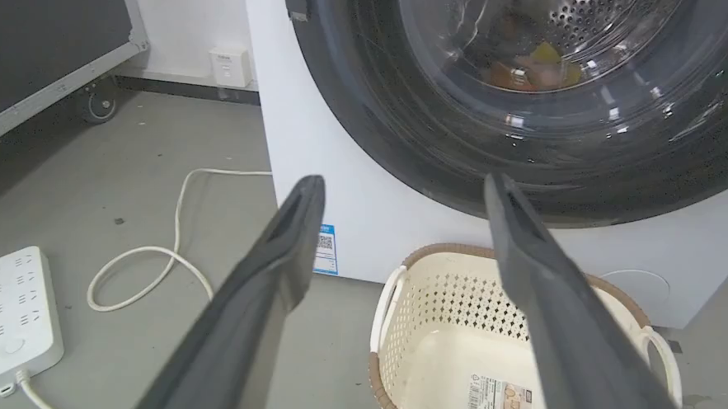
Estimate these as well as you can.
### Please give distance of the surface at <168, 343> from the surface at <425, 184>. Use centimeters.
45.2 centimeters

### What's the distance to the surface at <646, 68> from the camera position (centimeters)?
37.0 centimeters

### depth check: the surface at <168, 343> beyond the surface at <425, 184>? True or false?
true

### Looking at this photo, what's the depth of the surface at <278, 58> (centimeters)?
43.3 centimeters

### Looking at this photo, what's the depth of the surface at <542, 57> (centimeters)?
39.8 centimeters

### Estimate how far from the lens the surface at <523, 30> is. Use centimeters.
38.7 centimeters

